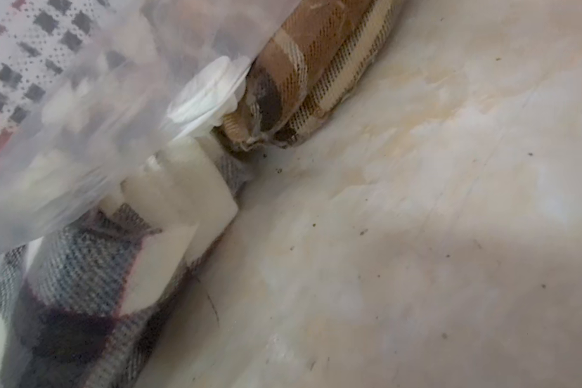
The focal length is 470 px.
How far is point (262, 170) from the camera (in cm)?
28.5
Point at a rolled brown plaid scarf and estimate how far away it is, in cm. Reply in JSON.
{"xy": [351, 11], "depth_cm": 24.4}
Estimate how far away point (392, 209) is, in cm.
21.0
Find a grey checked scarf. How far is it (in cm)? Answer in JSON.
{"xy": [74, 303], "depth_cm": 20.4}
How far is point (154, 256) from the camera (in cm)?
22.3
